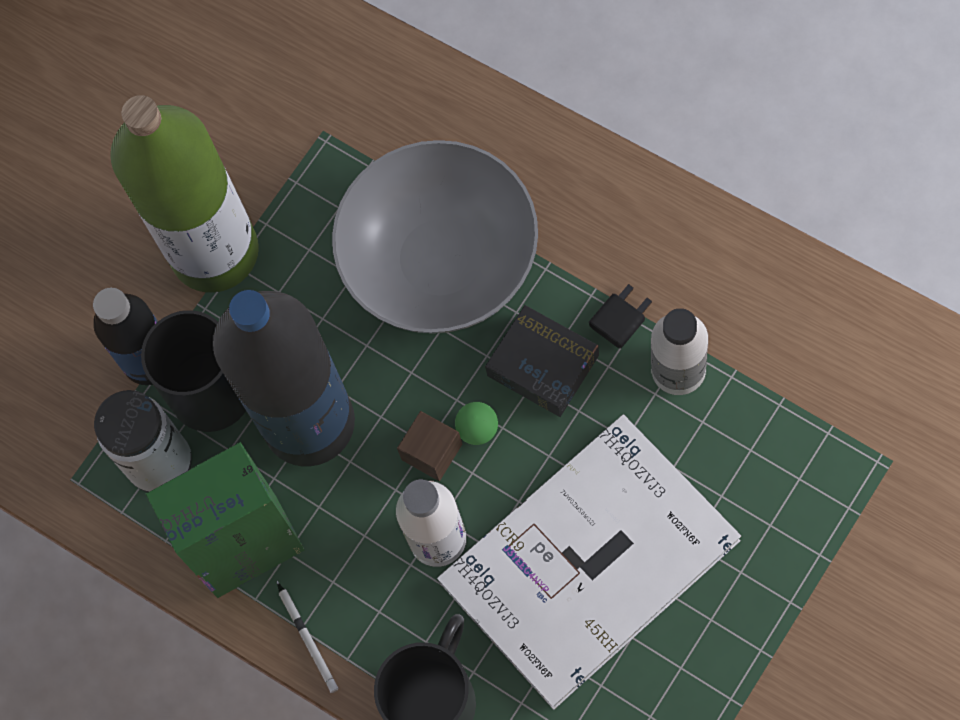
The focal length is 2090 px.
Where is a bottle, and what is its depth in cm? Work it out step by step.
Position in the image: (183, 195)
Edges: (139, 213), (225, 170)
Size in pixels = √((225 − 139)² + (213 − 170)²) = 96 px
Physical size ≈ 8.4 cm
Depth = focal length × physical size / size in pixels = 2090 × 8.4 / 96 = 182.9 cm
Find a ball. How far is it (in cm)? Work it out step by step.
Position in the image: (476, 423)
Edges: (455, 423), (497, 423)
Size in pixels = 497 − 455 = 42 px
Physical size ≈ 3.9 cm
Depth = focal length × physical size / size in pixels = 2090 × 3.9 / 42 = 194.1 cm
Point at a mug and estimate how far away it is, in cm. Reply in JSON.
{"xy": [190, 368], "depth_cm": 199.0}
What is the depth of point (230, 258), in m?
1.962
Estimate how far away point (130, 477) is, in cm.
191.0
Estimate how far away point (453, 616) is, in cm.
183.7
